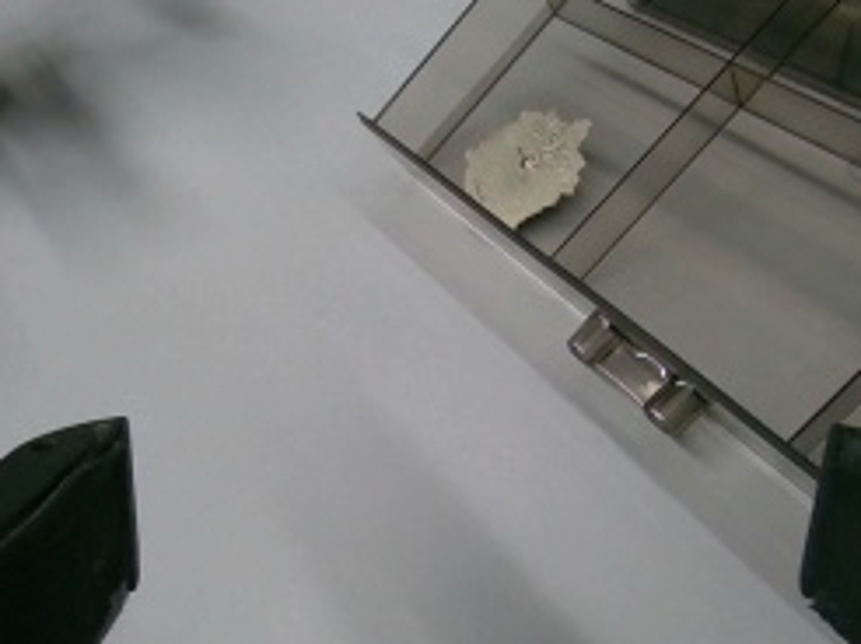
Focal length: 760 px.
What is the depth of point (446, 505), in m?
0.183
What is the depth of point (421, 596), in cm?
17.3
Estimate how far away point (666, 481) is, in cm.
17.0
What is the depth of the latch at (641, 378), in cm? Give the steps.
Real size ≈ 3.4 cm
Edge pixels: (581, 326), (692, 422)
Apparent size = sqrt((692 - 581)^2 + (422 - 326)^2) = 147 px
Distance from the camera = focal length * real size / apparent size = 760 * 3.4 / 147 = 17.6 cm
